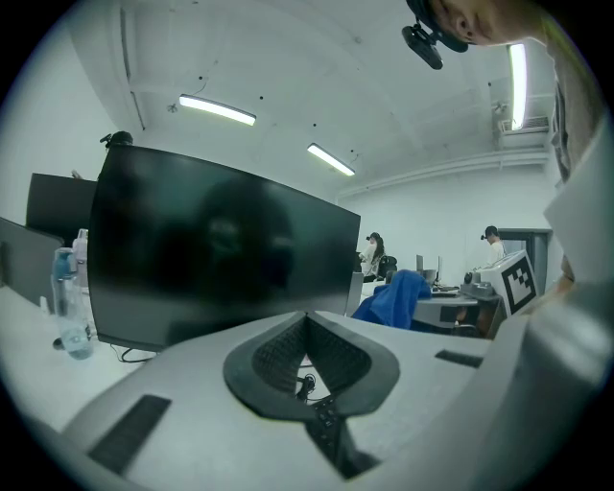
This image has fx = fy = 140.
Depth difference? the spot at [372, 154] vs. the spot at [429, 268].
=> 0.46 meters
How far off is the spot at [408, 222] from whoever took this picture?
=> 2.89 meters
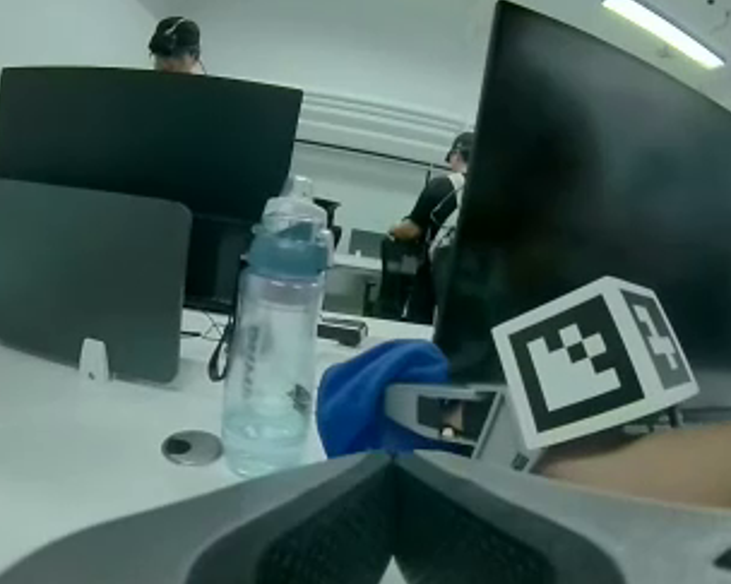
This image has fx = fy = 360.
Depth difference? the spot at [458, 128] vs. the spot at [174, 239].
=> 2.57 meters
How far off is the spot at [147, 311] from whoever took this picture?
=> 0.44 meters
